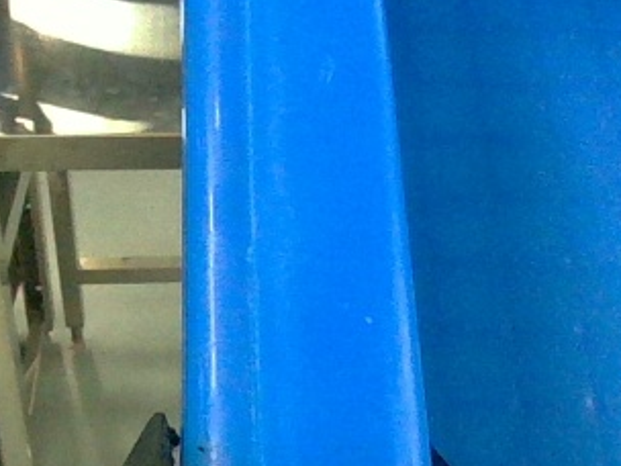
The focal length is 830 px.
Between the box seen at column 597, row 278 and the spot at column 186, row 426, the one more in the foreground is the spot at column 186, row 426.
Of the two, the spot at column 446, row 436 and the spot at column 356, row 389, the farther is the spot at column 446, row 436.
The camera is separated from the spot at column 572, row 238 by 265 millimetres.
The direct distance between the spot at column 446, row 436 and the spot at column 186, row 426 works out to 164 millimetres.
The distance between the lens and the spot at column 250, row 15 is 87 millimetres.
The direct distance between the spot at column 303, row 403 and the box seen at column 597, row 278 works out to 208 millimetres.
